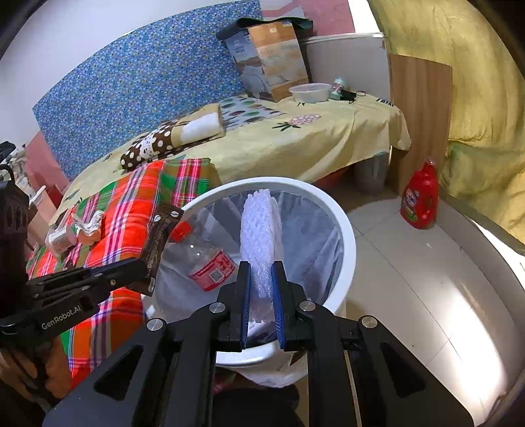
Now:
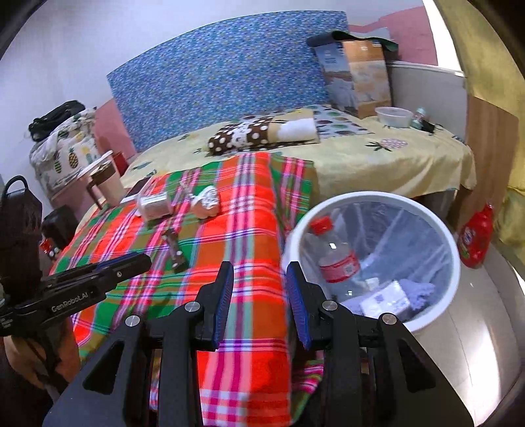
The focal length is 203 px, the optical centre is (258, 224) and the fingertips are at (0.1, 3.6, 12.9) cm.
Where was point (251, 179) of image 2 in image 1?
[133, 195]
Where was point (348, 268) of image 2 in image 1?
[214, 274]
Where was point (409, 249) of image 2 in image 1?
[305, 236]
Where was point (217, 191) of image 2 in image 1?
[102, 215]
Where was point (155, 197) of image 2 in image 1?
[58, 232]
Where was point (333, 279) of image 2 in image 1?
[206, 287]
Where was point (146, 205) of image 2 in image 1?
[53, 242]
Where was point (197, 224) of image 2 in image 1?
[88, 251]
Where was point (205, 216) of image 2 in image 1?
[92, 243]
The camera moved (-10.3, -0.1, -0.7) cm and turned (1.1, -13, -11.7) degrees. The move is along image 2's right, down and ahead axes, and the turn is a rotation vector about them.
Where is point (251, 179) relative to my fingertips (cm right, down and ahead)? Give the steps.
Same point in image 1: (133, 195)
Lens distortion: too large to triangulate
Depth by eye ≈ 30.9 cm
Right of the camera = (x − centre x) × depth ÷ focal length = (251 − 258) × 30.9 ÷ 203 = -1.1 cm
Down from the camera = (y − centre y) × depth ÷ focal length = (179 − 224) × 30.9 ÷ 203 = -6.8 cm
Offset = (right, down, depth) − fingertips = (-1.1, -6.8, 30.9) − (0.1, 3.6, 12.9) = (-1.2, -10.4, 18.0) cm
Would the fingertips close on that exact spot? no
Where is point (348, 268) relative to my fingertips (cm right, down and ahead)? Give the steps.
Same point in image 1: (214, 274)
Lens distortion: too large to triangulate
Depth by eye ≈ 19.8 cm
Right of the camera ≈ 9.6 cm
Down from the camera ≈ 4.7 cm
Offset = (right, down, depth) − fingertips = (9.6, 4.7, 19.8) − (0.1, 3.6, 12.9) = (9.5, 1.1, 6.9) cm
Would the fingertips close on that exact spot? no
